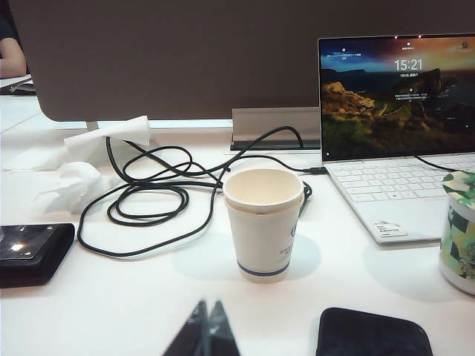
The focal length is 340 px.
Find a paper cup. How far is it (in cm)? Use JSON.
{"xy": [263, 222], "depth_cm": 28.2}
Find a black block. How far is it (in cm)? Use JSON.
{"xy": [30, 252], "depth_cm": 33.7}
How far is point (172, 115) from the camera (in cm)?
73.2
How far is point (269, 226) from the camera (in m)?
0.28
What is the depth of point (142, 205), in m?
0.46
